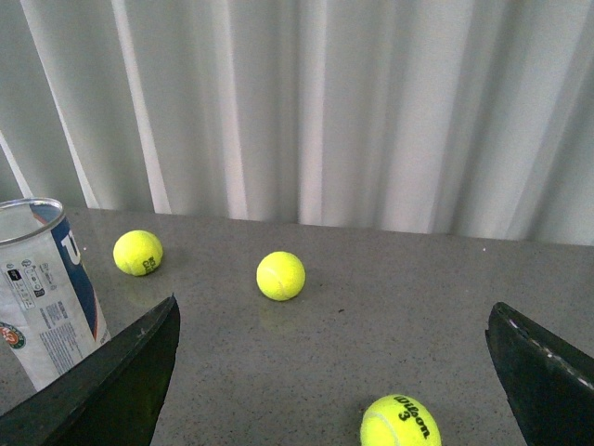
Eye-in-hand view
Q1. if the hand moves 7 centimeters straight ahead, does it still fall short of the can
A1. yes

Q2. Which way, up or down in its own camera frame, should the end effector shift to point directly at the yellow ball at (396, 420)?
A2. To point straight at the yellow ball at (396, 420), the robot's hand shifts in its camera picture down.

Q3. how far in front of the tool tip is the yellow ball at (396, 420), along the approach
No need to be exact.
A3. The forward distance from the fingertips along the gripper's pointing direction to the yellow ball at (396, 420) is 11 centimeters.

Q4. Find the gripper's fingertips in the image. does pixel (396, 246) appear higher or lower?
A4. Pixel (396, 246) is higher in the image.

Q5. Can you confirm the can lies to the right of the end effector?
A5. no

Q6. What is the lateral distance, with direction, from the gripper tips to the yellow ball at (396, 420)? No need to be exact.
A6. To be in line with the yellow ball at (396, 420), the fingertips should slide 8 centimeters to the right.

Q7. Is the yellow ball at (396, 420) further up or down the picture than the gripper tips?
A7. In the picture, the yellow ball at (396, 420) appears further down.

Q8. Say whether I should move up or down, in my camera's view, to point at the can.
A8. To be aimed dead at the can, I should move in my camera view down.

